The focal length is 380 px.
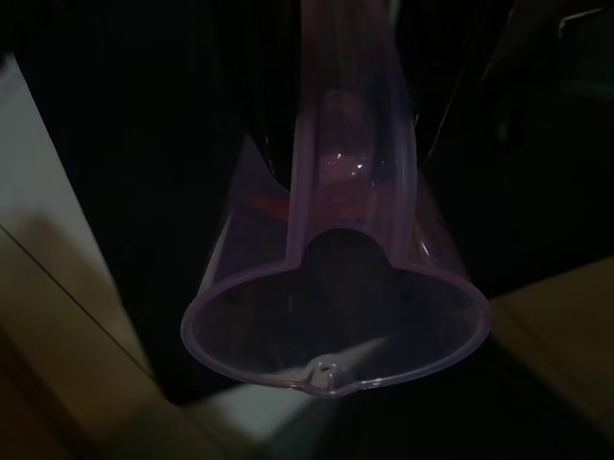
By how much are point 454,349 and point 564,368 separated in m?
0.946

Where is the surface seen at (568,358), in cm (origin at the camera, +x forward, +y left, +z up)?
(85.8, -57.8, -28.1)

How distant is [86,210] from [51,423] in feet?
1.718

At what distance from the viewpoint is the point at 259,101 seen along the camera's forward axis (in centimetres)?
6.9

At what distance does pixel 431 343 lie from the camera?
0.125 metres

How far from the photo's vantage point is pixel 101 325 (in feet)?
2.526

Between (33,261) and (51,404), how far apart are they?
349 mm

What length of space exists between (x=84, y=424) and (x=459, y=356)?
0.994 metres

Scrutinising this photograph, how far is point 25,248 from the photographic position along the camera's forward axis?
714mm

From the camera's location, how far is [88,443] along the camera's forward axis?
0.858 meters

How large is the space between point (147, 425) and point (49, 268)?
40.3cm

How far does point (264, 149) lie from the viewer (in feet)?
0.248

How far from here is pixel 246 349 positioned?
12.7 cm

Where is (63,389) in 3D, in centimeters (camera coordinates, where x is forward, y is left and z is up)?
(82.9, 53.9, -34.1)

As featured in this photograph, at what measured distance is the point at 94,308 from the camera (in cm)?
75.4

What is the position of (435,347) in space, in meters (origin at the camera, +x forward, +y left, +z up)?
(0.123, -0.040, -0.036)

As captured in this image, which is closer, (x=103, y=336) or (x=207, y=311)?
(x=207, y=311)

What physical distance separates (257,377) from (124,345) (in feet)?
2.532

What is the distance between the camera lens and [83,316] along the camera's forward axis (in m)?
0.764
